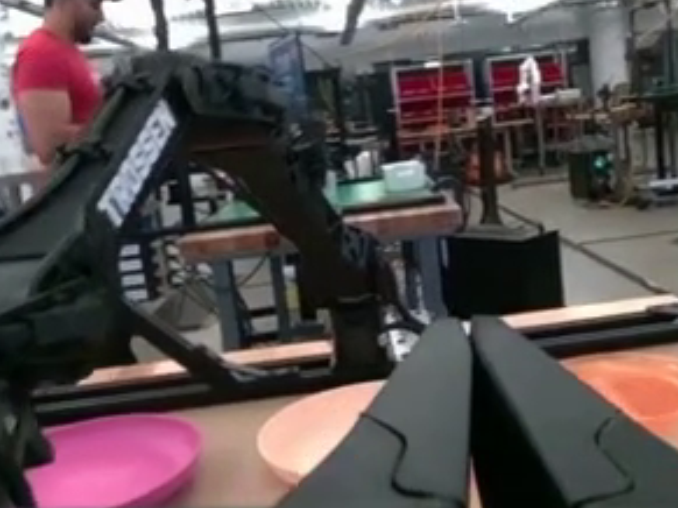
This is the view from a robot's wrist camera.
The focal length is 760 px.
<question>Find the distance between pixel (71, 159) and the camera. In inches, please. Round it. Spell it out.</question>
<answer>sixteen inches</answer>
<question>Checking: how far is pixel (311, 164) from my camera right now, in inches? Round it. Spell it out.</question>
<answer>twenty-five inches</answer>
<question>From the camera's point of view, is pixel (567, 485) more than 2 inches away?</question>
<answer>yep</answer>
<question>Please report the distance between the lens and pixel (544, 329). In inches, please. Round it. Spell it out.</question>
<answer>thirty-two inches</answer>
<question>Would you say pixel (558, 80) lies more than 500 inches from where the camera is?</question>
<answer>nope</answer>
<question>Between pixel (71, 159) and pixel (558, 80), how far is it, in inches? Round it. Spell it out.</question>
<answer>two hundred one inches</answer>
